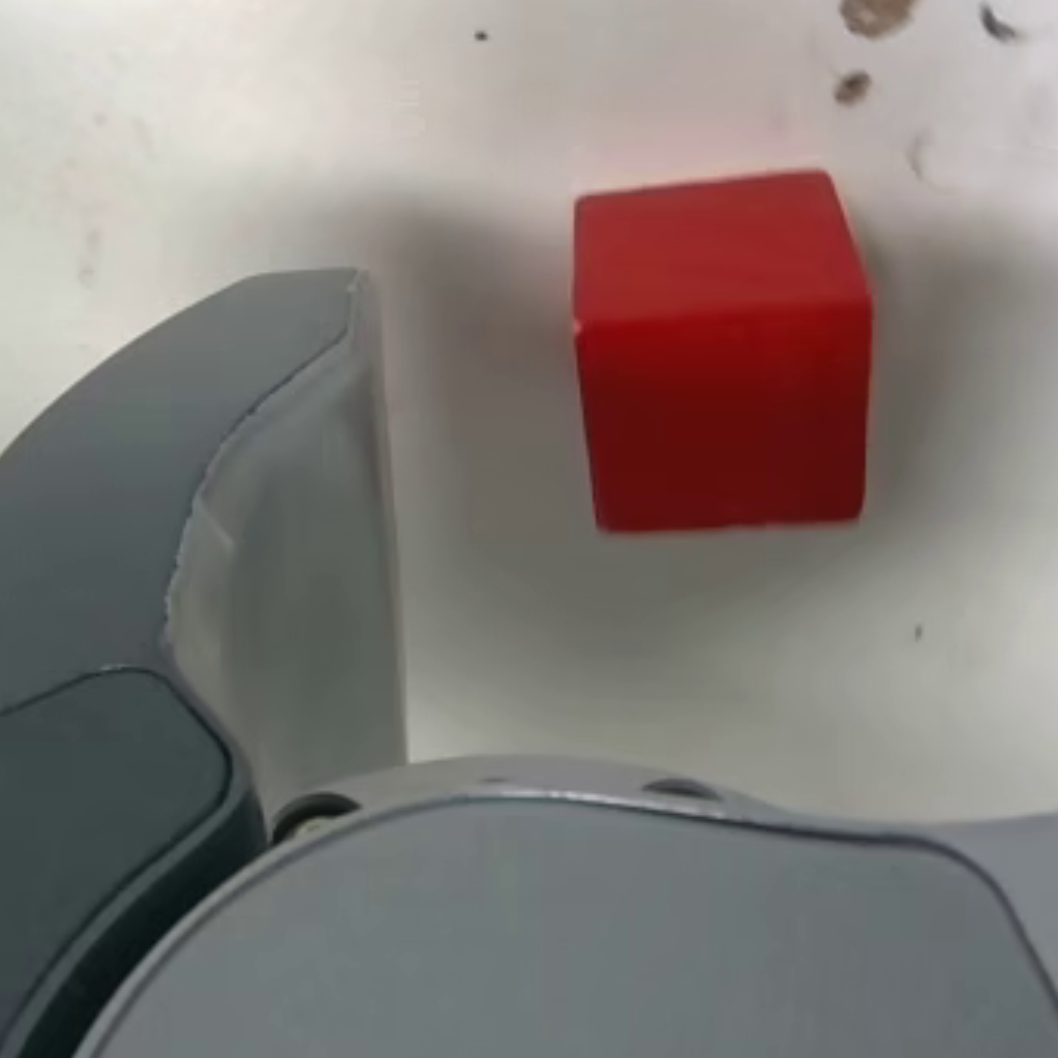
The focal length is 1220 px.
(1) Measure the width of the red cube from the image. I need it in centimeters.
Solution: For the red cube, the width is 3.9cm.
(2) Give me the depth of the red cube. I need it in centimeters.
Solution: From the viewpoint of this photo, the red cube is 16.6cm away.
